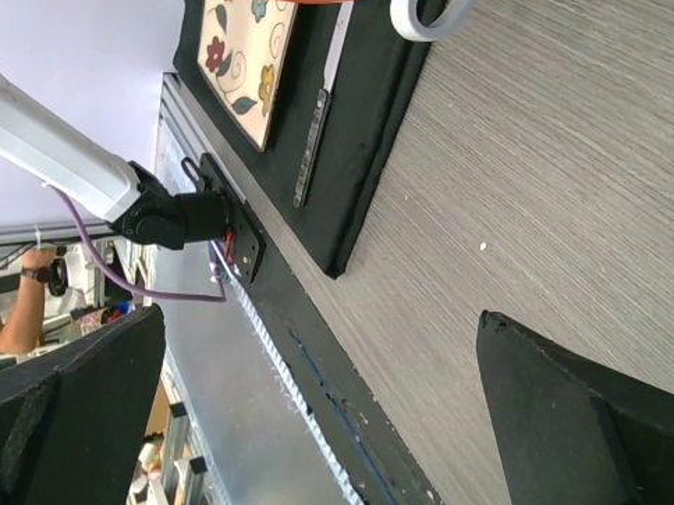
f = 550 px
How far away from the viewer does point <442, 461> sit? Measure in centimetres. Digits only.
41.4
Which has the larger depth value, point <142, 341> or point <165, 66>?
point <165, 66>
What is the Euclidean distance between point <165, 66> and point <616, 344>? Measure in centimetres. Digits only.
77.2
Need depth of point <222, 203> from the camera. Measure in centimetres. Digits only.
67.4
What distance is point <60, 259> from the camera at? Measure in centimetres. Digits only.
151.3
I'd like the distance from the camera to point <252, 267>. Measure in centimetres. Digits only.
64.4
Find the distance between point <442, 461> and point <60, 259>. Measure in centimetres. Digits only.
140.2
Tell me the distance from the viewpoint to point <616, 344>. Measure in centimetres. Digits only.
28.6
